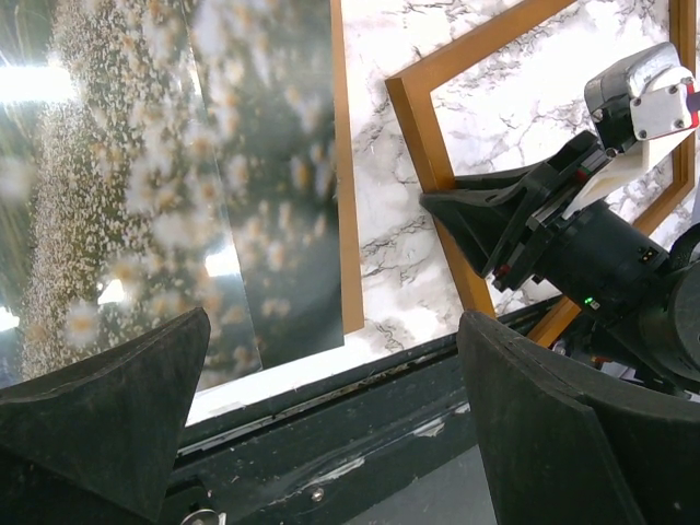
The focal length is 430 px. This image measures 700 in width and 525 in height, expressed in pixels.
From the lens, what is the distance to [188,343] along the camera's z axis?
129 mm

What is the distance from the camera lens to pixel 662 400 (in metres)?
0.072

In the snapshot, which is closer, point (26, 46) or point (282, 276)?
point (26, 46)

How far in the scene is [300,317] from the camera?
307 mm

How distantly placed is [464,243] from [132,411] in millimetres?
279

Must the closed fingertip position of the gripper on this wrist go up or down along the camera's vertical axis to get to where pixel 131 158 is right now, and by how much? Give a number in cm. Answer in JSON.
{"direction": "up", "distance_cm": 7.7}

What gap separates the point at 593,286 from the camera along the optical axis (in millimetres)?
250

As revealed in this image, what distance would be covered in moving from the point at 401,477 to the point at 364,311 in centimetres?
18.5

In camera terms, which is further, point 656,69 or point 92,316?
point 92,316

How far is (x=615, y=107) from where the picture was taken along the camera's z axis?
19.8 centimetres

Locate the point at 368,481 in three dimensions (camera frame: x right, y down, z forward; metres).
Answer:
(0.014, 0.195, 0.388)

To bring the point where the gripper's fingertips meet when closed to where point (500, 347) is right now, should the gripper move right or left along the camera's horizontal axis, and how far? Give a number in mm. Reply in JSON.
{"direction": "right", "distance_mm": 44}

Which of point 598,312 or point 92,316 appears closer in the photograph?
point 92,316

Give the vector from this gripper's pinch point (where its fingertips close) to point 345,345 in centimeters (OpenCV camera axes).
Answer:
(0.0, 4.2, 18.8)

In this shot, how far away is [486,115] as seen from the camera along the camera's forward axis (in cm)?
37.2

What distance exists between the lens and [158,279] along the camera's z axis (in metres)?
0.248

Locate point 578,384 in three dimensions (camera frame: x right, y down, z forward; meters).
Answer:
(0.043, 0.022, 0.081)

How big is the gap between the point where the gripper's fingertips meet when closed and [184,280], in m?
0.144

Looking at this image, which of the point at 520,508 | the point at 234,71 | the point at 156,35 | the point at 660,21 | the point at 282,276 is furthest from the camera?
the point at 660,21

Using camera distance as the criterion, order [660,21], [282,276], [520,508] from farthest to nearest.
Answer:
1. [660,21]
2. [282,276]
3. [520,508]

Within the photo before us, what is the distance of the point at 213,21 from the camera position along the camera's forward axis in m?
0.234

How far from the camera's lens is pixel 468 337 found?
137 mm

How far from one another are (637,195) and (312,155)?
485 millimetres

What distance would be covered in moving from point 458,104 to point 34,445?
0.356m

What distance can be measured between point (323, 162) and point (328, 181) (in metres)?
0.013

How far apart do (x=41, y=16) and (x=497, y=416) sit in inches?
9.91

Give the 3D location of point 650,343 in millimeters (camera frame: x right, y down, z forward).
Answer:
(158, 41, 226)
